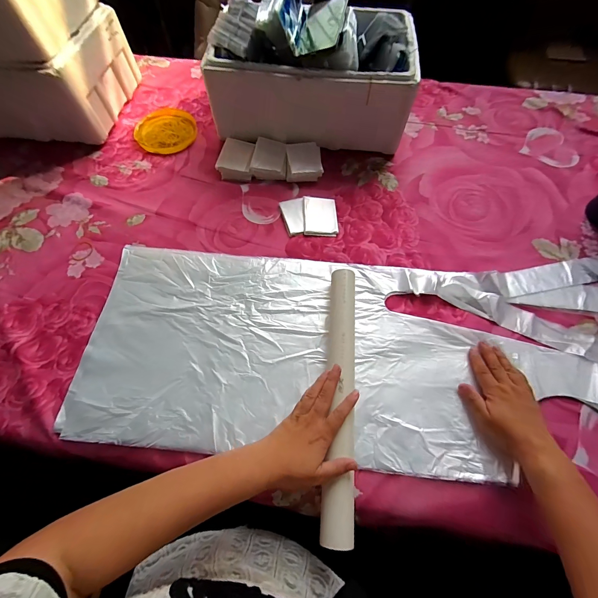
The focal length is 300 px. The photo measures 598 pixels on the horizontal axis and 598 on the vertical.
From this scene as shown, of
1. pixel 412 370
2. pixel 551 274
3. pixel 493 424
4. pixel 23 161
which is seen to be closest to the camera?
pixel 493 424

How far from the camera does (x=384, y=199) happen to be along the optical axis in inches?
23.49

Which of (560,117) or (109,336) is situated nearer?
(109,336)

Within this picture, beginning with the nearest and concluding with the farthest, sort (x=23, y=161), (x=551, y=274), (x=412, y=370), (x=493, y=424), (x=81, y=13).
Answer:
(x=493, y=424), (x=412, y=370), (x=551, y=274), (x=81, y=13), (x=23, y=161)

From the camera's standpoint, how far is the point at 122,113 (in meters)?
0.69

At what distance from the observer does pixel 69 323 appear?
49.2cm

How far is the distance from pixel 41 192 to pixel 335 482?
74.8 centimetres

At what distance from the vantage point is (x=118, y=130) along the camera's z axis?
0.68m

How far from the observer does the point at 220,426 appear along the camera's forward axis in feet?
1.36

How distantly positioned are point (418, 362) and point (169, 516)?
0.36 m

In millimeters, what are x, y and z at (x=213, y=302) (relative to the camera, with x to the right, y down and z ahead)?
(-143, 6, 500)

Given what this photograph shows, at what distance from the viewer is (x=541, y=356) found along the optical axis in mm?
450

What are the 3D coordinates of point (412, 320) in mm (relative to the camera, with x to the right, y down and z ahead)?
(182, 34, 479)

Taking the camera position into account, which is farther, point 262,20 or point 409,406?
point 262,20

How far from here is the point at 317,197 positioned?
0.59 meters

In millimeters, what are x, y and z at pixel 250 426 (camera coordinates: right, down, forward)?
(-68, 177, 419)

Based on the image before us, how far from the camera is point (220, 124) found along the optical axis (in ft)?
2.03

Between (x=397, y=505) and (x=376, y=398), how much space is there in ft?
0.43

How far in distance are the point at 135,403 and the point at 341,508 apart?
1.018 feet

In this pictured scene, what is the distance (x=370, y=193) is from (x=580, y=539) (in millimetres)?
559

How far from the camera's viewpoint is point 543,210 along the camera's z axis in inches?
22.49

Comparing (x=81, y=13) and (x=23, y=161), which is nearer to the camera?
(x=81, y=13)

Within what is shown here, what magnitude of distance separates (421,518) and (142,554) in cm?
31.6
